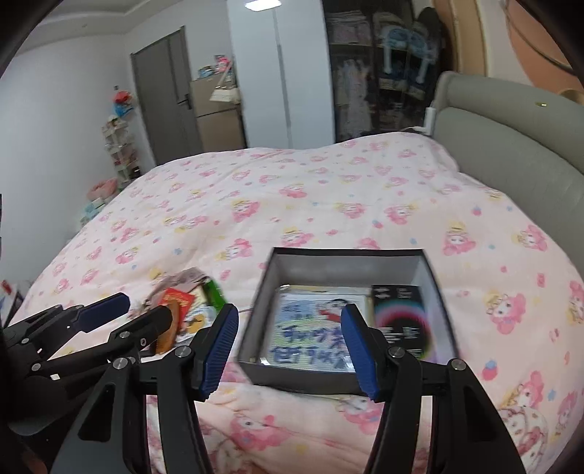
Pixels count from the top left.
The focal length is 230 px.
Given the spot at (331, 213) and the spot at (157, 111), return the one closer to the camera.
the spot at (331, 213)
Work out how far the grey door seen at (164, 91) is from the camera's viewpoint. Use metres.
1.88m
